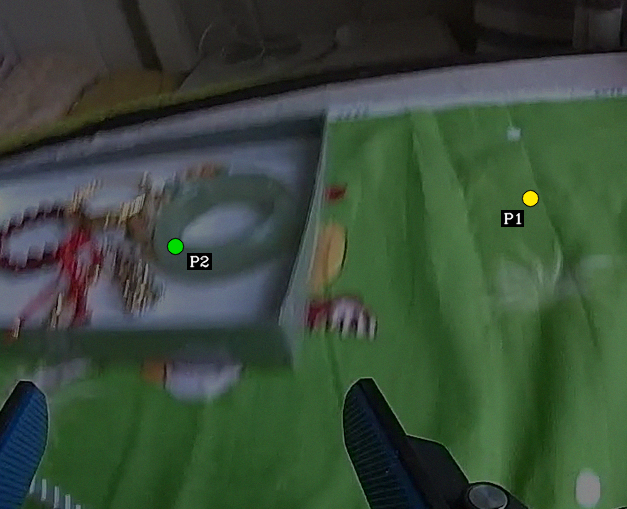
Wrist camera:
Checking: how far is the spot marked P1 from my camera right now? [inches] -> 10.7 in
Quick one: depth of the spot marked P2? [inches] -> 10.3 in
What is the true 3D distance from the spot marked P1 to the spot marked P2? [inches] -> 7.5 in
